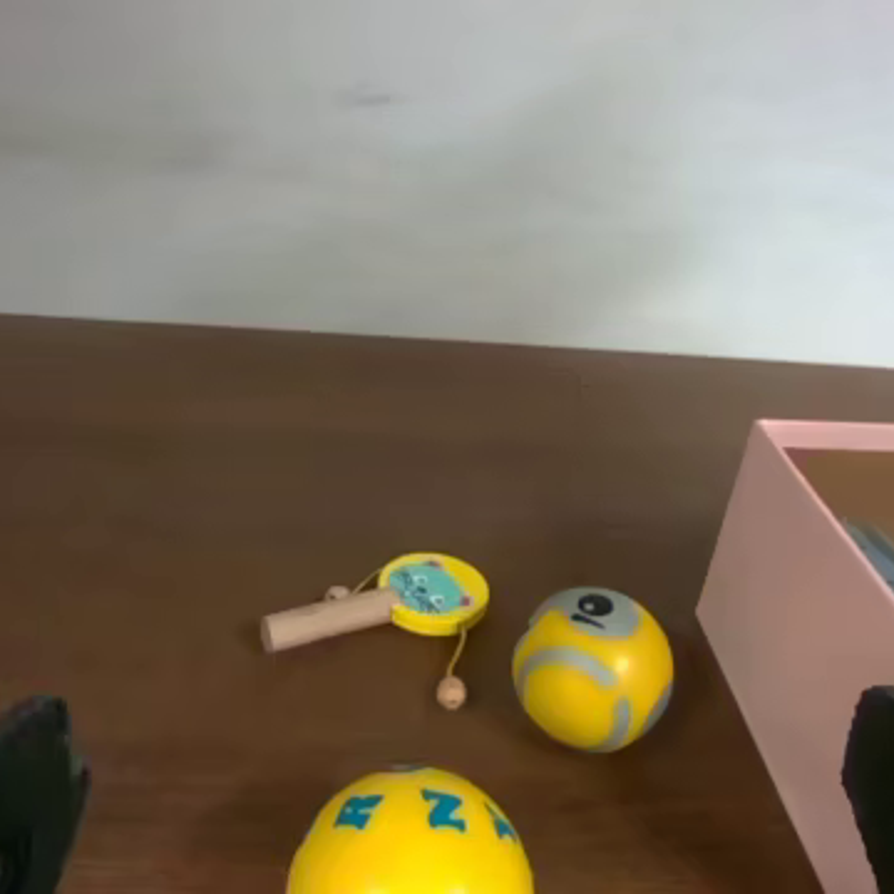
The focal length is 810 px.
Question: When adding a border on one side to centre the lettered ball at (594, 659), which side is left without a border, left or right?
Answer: left

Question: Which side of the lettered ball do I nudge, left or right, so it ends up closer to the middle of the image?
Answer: right

